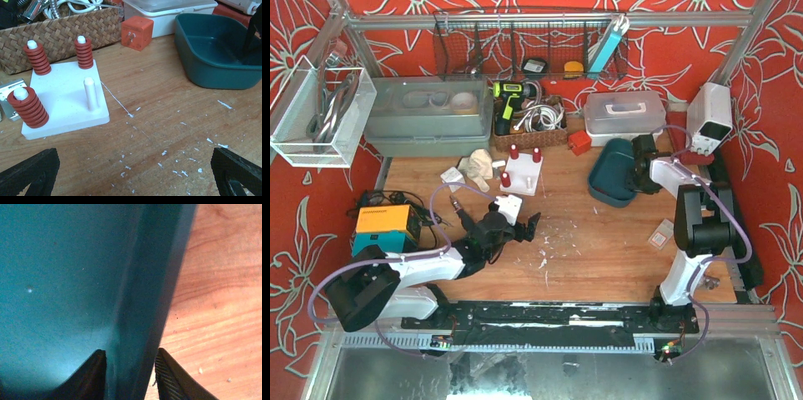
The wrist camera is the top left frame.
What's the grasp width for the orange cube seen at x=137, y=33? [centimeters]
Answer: 8.1 centimeters.
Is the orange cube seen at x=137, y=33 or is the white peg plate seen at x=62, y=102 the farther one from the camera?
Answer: The orange cube.
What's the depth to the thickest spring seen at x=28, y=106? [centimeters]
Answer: 18.9 centimeters.
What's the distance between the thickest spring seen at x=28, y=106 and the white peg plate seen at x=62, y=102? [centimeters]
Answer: 6.4 centimeters.
